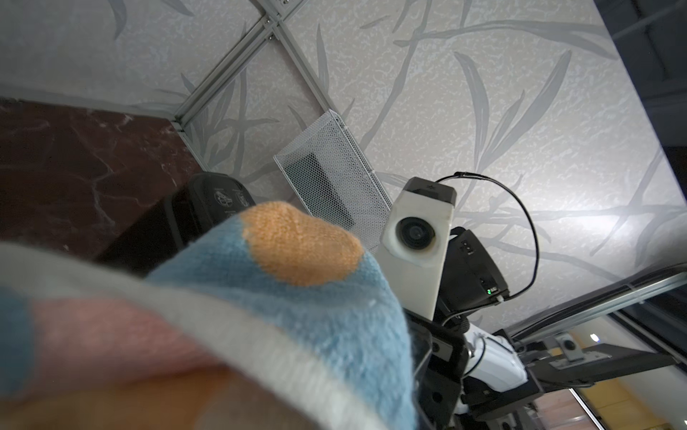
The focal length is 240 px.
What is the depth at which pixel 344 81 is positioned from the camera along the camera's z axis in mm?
633

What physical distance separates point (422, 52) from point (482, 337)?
58.4 centimetres

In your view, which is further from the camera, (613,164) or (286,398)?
(613,164)

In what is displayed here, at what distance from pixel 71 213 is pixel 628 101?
108.5 centimetres

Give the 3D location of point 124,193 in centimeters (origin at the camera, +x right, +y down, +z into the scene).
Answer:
(-40.6, -3.5, 44.9)

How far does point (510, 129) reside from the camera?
58.6 centimetres

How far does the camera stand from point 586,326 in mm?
630

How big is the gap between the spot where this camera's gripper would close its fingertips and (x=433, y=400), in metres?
0.091

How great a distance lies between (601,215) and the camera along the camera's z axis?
0.591m

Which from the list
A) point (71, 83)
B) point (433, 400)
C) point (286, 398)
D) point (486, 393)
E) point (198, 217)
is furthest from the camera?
point (71, 83)

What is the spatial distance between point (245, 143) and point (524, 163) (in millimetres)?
755

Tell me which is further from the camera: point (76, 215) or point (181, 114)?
point (181, 114)

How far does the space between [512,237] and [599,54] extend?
1.361 feet

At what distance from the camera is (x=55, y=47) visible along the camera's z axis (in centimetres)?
39.7

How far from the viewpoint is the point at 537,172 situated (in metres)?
0.596

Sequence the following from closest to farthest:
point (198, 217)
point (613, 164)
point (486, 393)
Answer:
point (198, 217) → point (486, 393) → point (613, 164)

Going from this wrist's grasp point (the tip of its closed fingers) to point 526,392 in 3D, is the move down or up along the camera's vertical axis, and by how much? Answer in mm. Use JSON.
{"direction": "down", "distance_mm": 172}

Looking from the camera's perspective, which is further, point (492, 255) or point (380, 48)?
point (492, 255)

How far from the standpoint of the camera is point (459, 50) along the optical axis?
570mm

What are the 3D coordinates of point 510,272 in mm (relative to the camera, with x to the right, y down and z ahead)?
(465, 151, 662)

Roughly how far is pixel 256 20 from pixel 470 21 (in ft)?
1.696

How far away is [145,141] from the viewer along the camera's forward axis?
0.545 meters

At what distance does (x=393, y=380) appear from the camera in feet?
0.190

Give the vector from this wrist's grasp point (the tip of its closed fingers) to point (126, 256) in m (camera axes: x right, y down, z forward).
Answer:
(-0.258, -0.003, 0.192)

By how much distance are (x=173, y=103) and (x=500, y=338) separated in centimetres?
90.4

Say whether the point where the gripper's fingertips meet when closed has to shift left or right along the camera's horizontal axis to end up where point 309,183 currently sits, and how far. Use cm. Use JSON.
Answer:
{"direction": "left", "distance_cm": 8.2}

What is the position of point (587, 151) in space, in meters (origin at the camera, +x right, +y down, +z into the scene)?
(0.580, -0.137, 0.567)
